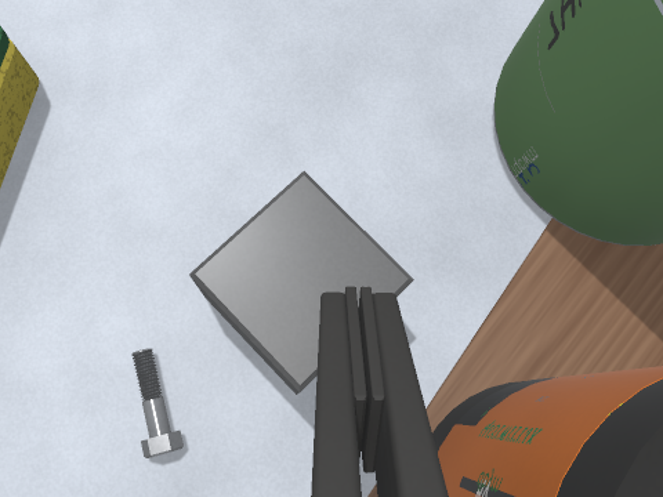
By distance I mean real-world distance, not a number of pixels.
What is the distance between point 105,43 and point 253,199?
0.06 m

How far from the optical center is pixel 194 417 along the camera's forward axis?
153mm

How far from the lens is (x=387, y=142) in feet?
0.56

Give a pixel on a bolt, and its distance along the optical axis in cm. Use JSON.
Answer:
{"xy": [154, 409], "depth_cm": 14.6}

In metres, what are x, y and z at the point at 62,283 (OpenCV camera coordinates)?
(-0.064, 0.008, 0.158)

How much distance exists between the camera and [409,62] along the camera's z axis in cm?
17.8

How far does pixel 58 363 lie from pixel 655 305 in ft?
0.48

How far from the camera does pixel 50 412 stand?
0.494 ft

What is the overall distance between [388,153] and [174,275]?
2.43 inches

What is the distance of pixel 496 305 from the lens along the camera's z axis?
166mm

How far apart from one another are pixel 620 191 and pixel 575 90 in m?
0.02

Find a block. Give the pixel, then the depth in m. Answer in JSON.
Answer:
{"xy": [293, 275], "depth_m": 0.130}

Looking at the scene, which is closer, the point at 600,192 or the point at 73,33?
the point at 600,192

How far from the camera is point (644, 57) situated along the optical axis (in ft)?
0.36

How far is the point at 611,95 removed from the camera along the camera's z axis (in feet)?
0.40

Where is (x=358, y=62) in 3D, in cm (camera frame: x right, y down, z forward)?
(0.7, -4.9, 17.6)

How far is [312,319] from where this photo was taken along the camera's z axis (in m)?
0.13
